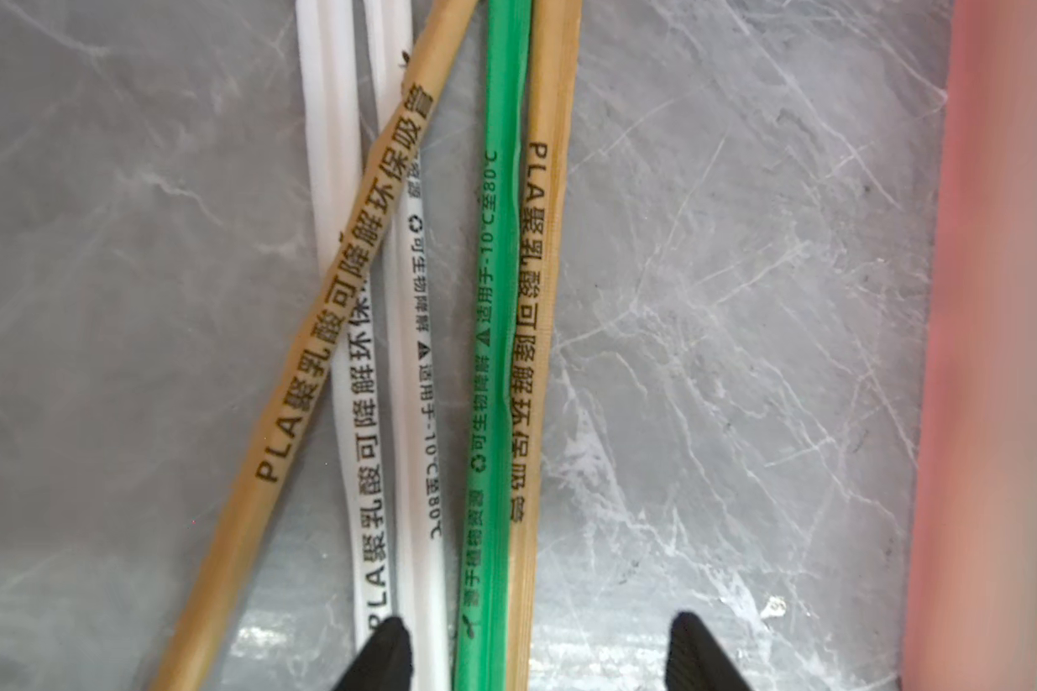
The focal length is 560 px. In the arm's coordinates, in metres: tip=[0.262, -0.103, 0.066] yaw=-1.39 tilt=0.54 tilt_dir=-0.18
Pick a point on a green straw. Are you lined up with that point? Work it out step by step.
Green straw: pixel (484, 567)
Where the gripper would land: (508, 551)
Gap right in the picture: about -0.006 m
Gap up in the picture: about -0.003 m
Picture right, in the arm's axes = (cos(yaw), sin(yaw)) = (cos(-1.39), sin(-1.39)) = (0.180, -0.984)
Picture up, in the arm's axes = (-sin(yaw), cos(yaw)) = (0.984, 0.180)
Move = gap right * picture right + gap up * picture up = -0.006 * (0.180, -0.984) + (-0.003) * (0.984, 0.180) = (-0.004, 0.005) m
Goal = tip + move = (0.262, -0.103) + (-0.004, 0.005) = (0.258, -0.098) m
Length of the move = sqrt((-0.004)^2 + 0.005^2) = 0.006 m
Lined up (within 0.02 m)? 0.006 < 0.02, so yes
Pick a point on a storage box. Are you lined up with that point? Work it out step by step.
Storage box: pixel (1010, 42)
Where the gripper would land: (508, 551)
Gap right in the picture: about 0.134 m
Gap up in the picture: about 0.125 m
Picture right, in the arm's axes = (cos(yaw), sin(yaw)) = (cos(-1.39), sin(-1.39)) = (0.180, -0.984)
Picture up, in the arm's axes = (-sin(yaw), cos(yaw)) = (0.984, 0.180)
Move = gap right * picture right + gap up * picture up = 0.134 * (0.180, -0.984) + 0.125 * (0.984, 0.180) = (0.147, -0.109) m
Goal = tip + move = (0.262, -0.103) + (0.147, -0.109) = (0.409, -0.212) m
Length of the move = sqrt(0.147^2 + (-0.109)^2) = 0.183 m
Lined up (within 0.02 m)? 0.183 >= 0.02, so no
